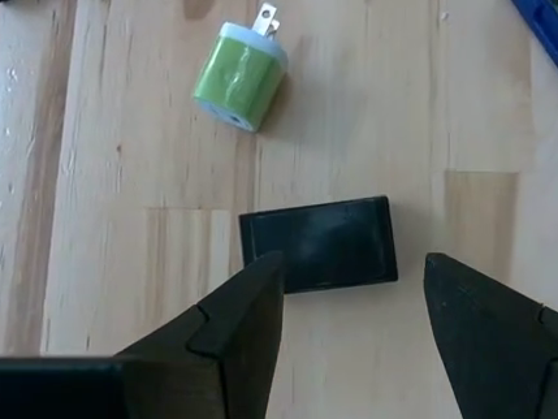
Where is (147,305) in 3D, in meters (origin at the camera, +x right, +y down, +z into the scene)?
(-0.059, 0.043, 0.197)

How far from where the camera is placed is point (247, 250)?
0.174 metres

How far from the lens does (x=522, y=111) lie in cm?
17.5

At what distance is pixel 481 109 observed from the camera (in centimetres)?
17.9

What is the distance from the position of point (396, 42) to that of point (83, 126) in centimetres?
15.5

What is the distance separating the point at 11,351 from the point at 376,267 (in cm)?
17.4

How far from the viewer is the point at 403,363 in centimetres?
17.3

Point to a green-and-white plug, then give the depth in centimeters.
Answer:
(241, 77), 17.0 centimeters

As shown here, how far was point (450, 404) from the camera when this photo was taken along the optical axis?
0.168 meters

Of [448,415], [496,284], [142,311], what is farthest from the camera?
[142,311]

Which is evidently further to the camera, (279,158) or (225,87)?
(279,158)

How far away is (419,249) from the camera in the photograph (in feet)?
0.582

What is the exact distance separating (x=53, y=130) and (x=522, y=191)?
0.727ft

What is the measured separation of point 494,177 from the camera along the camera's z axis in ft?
0.573

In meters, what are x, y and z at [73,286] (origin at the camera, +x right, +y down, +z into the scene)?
(-0.095, 0.036, 0.205)

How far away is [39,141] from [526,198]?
230 mm

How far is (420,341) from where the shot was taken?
173 millimetres

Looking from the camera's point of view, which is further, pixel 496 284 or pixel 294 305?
pixel 294 305
